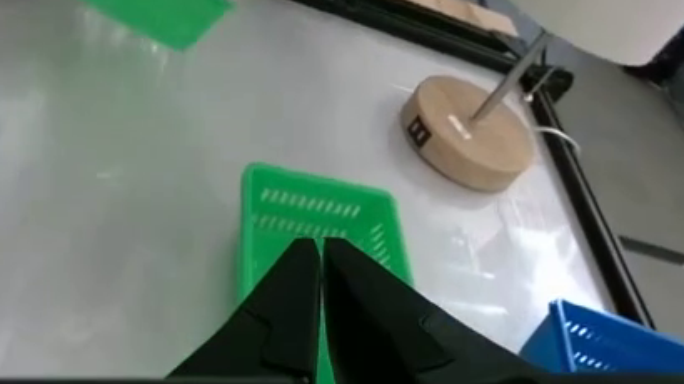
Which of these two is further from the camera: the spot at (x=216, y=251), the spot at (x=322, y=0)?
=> the spot at (x=322, y=0)
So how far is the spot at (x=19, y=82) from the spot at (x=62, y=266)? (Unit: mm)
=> 166 mm
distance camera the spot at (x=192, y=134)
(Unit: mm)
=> 439 mm
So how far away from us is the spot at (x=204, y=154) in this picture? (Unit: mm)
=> 432 mm
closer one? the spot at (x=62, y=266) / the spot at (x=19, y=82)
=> the spot at (x=62, y=266)
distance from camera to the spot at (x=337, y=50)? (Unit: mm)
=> 613 mm
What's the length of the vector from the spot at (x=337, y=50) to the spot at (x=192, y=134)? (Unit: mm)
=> 237 mm
